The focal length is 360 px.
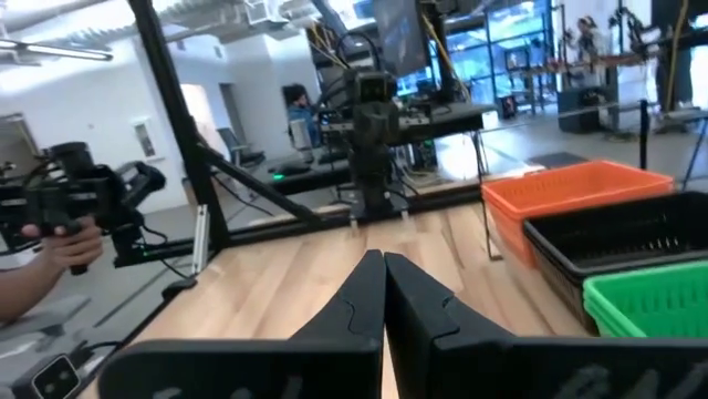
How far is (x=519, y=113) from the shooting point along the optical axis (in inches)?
171.60

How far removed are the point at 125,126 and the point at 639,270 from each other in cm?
541.5

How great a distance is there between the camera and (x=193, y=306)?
57.9cm

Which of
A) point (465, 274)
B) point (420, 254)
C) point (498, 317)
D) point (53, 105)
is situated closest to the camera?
point (498, 317)

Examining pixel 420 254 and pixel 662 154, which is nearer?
pixel 420 254

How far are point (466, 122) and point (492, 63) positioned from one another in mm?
3634

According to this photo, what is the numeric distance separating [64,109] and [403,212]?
5312mm

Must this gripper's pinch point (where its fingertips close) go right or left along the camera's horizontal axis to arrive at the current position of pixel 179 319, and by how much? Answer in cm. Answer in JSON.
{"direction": "left", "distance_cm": 27.3}

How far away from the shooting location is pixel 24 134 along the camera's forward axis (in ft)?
14.201

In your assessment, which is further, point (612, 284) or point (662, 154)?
point (662, 154)

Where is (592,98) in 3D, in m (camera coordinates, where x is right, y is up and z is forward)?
(2.712, 1.172, 4.037)

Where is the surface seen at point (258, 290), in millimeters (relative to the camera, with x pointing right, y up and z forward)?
(-151, -143, 580)

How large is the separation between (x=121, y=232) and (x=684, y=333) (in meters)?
0.998

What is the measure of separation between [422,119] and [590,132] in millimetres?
4408

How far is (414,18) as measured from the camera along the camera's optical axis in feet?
3.316

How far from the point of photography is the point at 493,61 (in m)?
4.244

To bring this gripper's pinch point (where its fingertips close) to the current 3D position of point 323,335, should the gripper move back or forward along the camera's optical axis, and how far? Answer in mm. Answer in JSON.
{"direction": "back", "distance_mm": 50}

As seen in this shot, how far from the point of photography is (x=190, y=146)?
755mm

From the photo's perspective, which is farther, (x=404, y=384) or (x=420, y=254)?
(x=420, y=254)

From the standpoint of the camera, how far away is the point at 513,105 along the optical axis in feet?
14.219

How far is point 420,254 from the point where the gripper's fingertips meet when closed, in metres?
0.480

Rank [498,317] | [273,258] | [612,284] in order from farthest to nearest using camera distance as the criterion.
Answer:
[273,258]
[498,317]
[612,284]

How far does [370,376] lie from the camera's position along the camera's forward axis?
0.037 m

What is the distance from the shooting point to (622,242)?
0.334m

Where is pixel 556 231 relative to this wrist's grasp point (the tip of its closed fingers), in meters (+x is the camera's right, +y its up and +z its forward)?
(0.185, -0.009, 0.233)

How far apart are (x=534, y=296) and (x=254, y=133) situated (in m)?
4.688

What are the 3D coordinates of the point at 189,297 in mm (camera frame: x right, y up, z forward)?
(-278, -163, 614)
